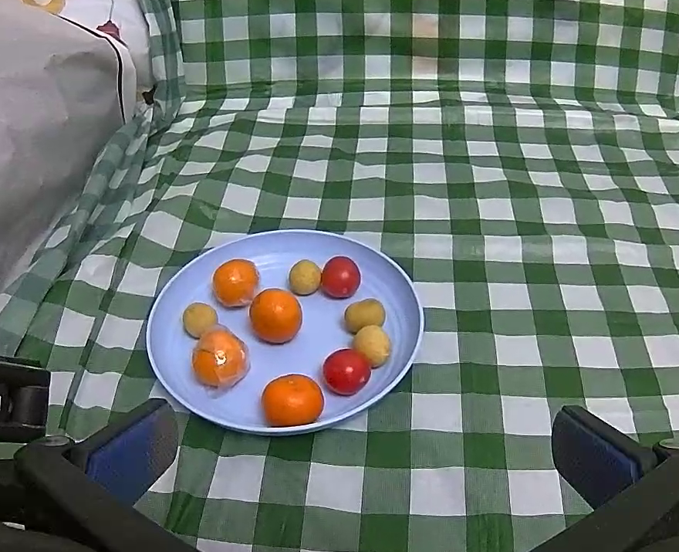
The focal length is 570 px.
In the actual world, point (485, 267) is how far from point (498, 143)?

20.7 cm

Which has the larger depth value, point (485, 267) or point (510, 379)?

point (485, 267)

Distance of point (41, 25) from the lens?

53.5 cm

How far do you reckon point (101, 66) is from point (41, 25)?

8.8 cm

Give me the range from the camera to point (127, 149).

60.8 cm

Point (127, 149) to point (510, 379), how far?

47.2 cm

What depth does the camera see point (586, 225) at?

50.3 cm

